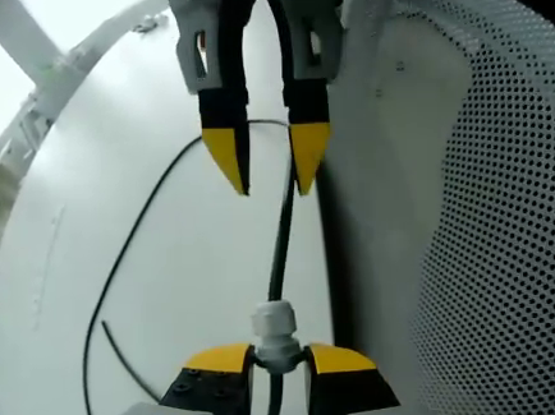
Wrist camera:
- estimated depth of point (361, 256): 10 inches
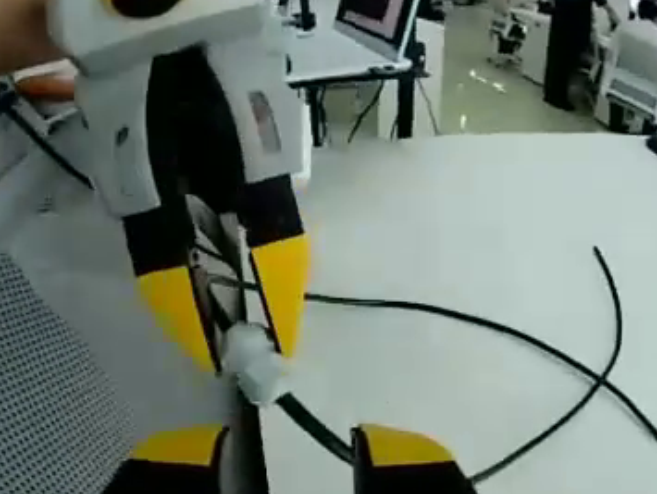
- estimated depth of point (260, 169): 5 inches
